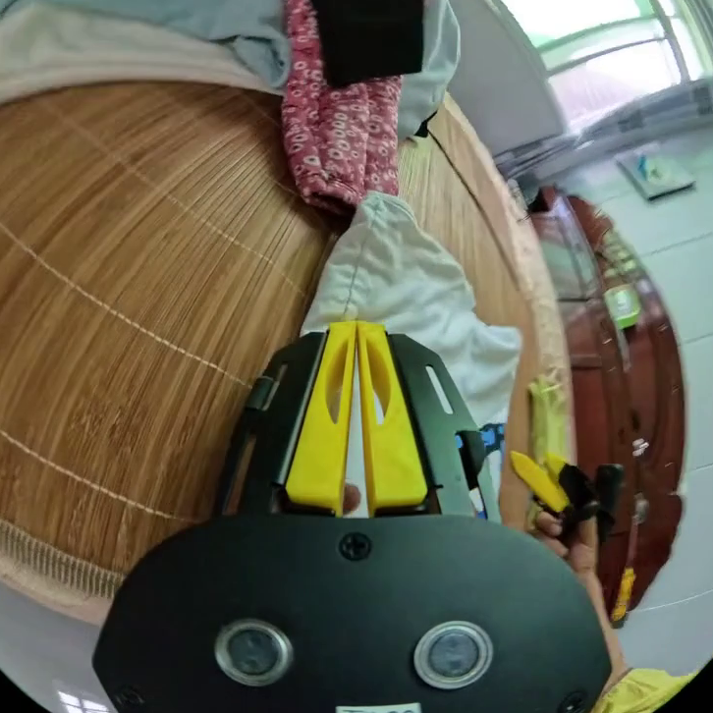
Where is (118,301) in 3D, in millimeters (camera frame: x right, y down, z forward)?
(-134, -27, 118)

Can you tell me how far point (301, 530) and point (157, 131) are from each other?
0.269 metres

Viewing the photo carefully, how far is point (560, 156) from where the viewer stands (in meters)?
1.732

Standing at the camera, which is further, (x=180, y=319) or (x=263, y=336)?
(x=263, y=336)

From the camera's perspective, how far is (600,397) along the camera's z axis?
39.88 inches

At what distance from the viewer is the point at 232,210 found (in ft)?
0.592

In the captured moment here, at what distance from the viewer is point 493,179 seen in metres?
1.292

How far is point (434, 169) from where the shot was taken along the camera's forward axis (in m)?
0.542

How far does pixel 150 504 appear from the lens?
112 mm

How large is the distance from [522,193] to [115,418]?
282.3cm

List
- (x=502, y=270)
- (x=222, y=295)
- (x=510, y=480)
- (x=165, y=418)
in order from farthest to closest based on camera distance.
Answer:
(x=502, y=270) → (x=510, y=480) → (x=222, y=295) → (x=165, y=418)

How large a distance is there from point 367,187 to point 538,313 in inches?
50.95

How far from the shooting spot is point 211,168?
170mm

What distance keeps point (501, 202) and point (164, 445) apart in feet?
5.454

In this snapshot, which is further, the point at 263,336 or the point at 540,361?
the point at 540,361

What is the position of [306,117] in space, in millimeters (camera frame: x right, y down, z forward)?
(-54, -251, 220)

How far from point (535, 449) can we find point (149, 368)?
89.9cm

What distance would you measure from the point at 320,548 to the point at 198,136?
280 mm

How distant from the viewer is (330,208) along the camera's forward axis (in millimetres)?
247

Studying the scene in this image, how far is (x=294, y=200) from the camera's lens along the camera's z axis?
22.7 cm

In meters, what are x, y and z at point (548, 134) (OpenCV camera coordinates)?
(1.768, -1.972, 1.603)

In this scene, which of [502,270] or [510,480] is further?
[502,270]

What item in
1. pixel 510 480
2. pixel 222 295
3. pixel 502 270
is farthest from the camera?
pixel 502 270
